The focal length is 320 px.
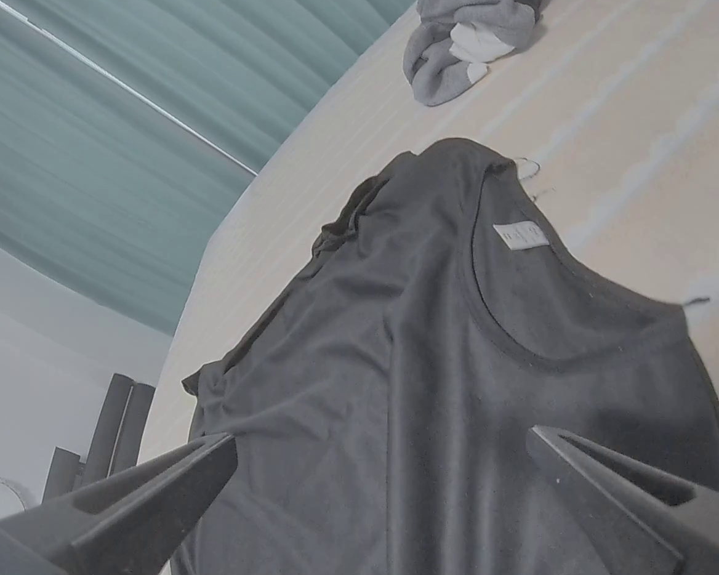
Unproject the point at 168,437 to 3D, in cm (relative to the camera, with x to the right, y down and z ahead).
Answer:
(-41.0, 32.1, 59.0)

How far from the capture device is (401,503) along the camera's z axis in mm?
158

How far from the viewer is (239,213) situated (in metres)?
1.151

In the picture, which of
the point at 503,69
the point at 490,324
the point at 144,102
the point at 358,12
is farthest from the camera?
the point at 144,102

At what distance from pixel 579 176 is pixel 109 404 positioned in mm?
2639

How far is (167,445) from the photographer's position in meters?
0.573

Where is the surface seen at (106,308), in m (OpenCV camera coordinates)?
(-1.993, 0.178, 2.132)

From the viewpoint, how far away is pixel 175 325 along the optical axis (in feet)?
7.708

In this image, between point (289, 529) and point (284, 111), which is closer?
point (289, 529)

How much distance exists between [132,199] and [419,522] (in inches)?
81.51

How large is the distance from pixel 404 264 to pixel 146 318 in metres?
2.634

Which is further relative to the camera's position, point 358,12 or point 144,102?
point 144,102

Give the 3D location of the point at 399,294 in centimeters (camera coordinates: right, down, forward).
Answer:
(3.2, 0.6, 25.1)

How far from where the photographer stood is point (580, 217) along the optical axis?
0.166 meters

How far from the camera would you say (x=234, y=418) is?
363mm

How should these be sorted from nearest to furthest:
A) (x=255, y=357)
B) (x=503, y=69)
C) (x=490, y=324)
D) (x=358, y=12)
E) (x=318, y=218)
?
(x=490, y=324) < (x=503, y=69) < (x=255, y=357) < (x=318, y=218) < (x=358, y=12)

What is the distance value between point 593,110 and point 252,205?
983mm

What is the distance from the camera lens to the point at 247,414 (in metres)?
0.348

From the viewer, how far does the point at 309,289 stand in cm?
36.0

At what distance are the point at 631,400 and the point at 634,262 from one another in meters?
0.072

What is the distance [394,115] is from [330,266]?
281mm

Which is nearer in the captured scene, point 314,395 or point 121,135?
point 314,395

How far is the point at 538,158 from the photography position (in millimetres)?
210
